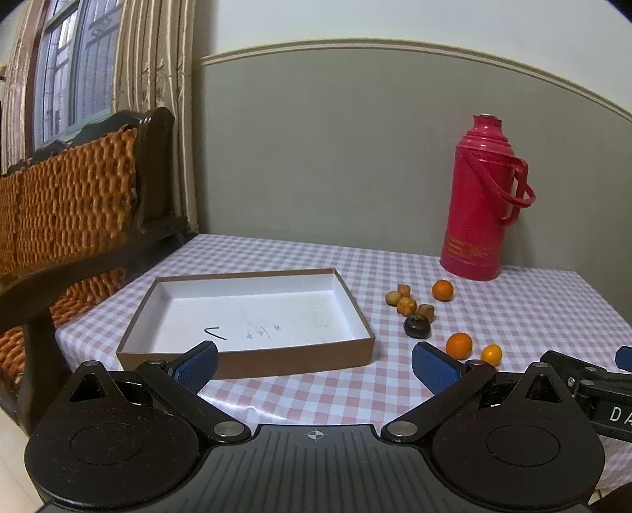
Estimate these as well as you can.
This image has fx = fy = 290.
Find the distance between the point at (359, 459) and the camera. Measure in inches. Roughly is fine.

Roughly 2 in

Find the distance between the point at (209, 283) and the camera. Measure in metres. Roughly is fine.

Roughly 0.50 m

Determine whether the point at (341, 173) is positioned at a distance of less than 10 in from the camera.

No

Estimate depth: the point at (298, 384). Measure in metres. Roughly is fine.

Roughly 0.34 m

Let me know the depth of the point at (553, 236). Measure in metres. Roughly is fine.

Roughly 0.63 m

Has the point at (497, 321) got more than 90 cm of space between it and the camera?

No

